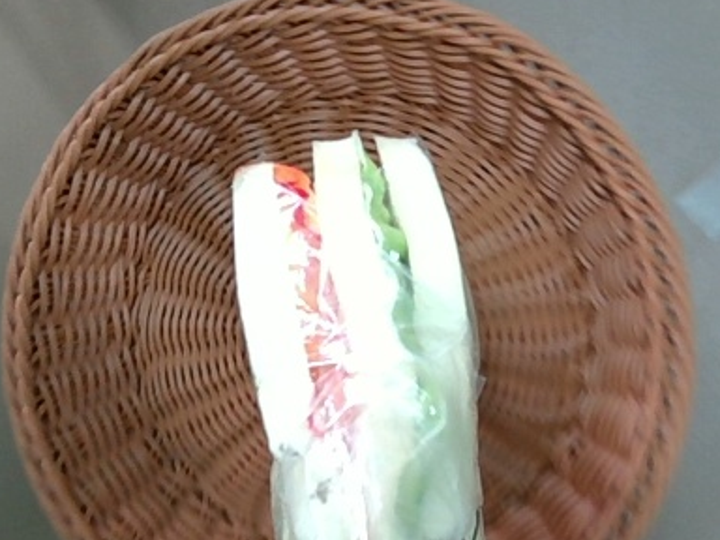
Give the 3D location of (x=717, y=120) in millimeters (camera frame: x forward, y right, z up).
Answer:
(315, 163, 68)

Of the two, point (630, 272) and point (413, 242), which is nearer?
point (413, 242)

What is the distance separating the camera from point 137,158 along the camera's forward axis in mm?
345

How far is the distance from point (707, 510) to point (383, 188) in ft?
0.84

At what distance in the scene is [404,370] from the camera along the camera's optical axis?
0.13 metres

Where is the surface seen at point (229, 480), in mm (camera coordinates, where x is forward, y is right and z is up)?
(359, -62, -101)

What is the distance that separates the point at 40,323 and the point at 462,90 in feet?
0.70

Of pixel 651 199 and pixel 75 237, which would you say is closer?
pixel 651 199

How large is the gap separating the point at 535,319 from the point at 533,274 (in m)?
0.02

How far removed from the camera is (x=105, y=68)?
38.7 centimetres

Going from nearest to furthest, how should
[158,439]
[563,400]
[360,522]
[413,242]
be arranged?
[360,522]
[413,242]
[563,400]
[158,439]

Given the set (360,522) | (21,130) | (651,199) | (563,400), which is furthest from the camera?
(21,130)

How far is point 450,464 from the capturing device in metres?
0.12

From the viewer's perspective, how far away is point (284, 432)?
12.7 centimetres

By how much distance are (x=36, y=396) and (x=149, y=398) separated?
5.1cm

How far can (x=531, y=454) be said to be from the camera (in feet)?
1.06

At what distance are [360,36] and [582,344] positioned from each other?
166 millimetres

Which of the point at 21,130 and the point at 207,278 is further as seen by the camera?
the point at 21,130

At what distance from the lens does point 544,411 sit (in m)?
0.32

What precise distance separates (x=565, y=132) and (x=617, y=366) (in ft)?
0.33

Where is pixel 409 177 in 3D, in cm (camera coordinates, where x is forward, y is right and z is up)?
(16.3, 1.1, 2.1)

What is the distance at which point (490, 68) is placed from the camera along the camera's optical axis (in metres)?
0.29

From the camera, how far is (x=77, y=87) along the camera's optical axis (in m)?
0.39
